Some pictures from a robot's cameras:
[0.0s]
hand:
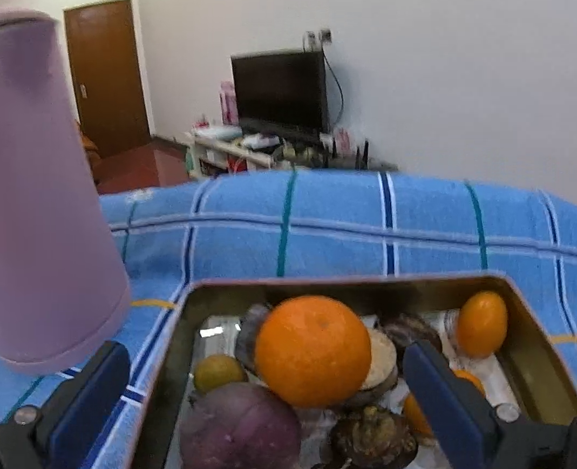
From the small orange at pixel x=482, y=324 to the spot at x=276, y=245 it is 154 millimeters.
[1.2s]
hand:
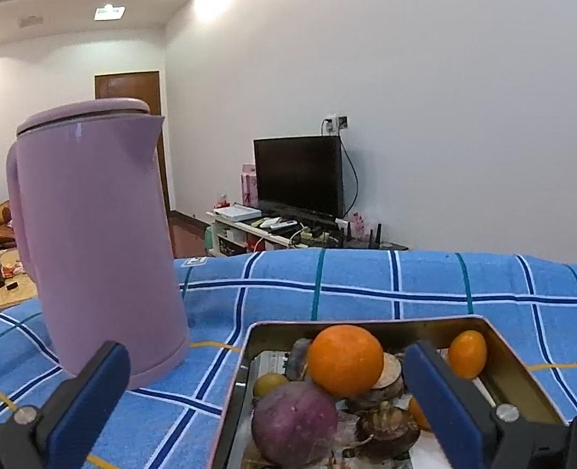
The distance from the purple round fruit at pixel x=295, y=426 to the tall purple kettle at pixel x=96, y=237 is 179 millimeters.
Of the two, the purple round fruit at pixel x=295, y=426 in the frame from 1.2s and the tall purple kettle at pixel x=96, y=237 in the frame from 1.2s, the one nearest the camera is the purple round fruit.
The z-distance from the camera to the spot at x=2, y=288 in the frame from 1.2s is 1168 millimeters.
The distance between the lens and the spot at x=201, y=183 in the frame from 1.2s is 3448 millimeters.
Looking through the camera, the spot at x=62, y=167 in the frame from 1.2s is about 183 millimeters away.
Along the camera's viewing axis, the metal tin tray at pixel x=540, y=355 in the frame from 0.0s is 133 millimeters out.
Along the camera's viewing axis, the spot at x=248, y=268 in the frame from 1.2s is 357 millimeters out.
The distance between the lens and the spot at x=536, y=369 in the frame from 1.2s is 220 millimeters.
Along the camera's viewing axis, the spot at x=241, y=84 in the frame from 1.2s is 2502 millimeters out.
